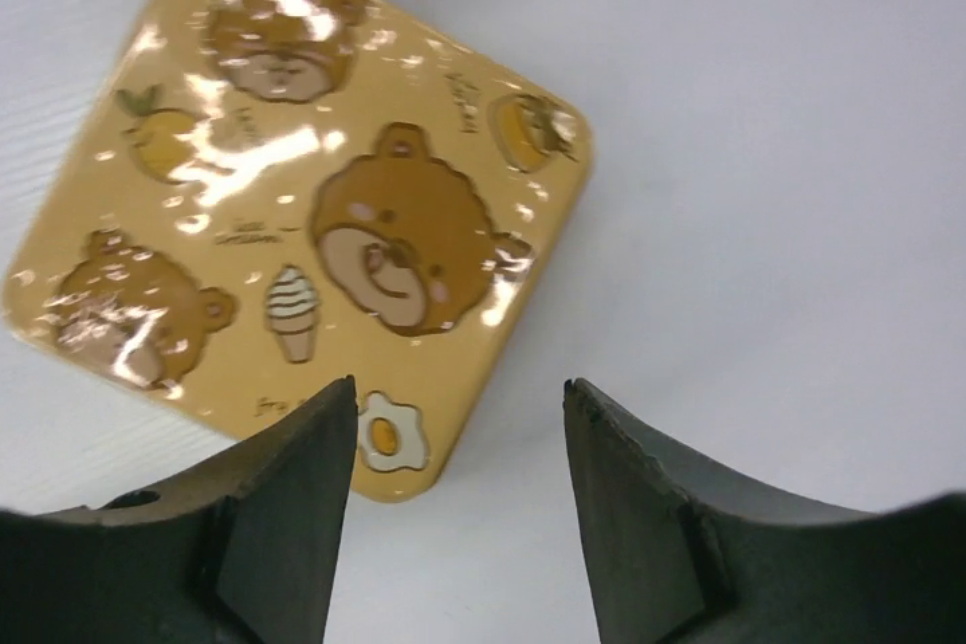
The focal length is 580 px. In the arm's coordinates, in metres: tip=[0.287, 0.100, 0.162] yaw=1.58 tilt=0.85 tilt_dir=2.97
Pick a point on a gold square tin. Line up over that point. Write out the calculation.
Gold square tin: at (295, 228)
Spot straight below the gripper: (419, 352)
Error right in the picture: about -0.049 m
Error up in the picture: about 0.050 m
Picture right, in the arm's axes = (cos(yaw), sin(yaw)) = (cos(1.58), sin(1.58)) = (-0.009, 1.000)
Picture up, in the arm's axes = (-sin(yaw), cos(yaw)) = (-1.000, -0.009)
Move = error right * picture right + error up * picture up = -0.049 * (-0.009, 1.000) + 0.050 * (-1.000, -0.009) = (-0.050, -0.049) m
Goal = tip + move = (0.287, 0.100) + (-0.050, -0.049) = (0.237, 0.051) m
Length of the move = sqrt((-0.050)^2 + (-0.049)^2) = 0.070 m
Lined up before the move (within 0.02 m)? 0.070 >= 0.02, so no
